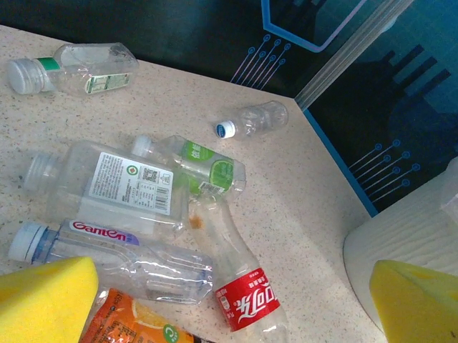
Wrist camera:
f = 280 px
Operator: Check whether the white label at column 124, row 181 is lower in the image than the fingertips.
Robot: No
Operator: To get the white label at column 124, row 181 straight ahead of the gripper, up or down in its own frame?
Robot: Down
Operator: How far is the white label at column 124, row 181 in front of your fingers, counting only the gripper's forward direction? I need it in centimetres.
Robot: Around 19.2cm
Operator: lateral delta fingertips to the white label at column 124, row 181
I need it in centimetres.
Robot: Left 11.7cm
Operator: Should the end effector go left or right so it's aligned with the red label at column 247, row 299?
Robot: Right
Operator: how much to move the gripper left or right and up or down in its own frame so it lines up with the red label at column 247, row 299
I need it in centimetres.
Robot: Right 1.5cm / down 17.9cm
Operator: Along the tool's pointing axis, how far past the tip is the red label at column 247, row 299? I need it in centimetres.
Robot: Around 13.0cm
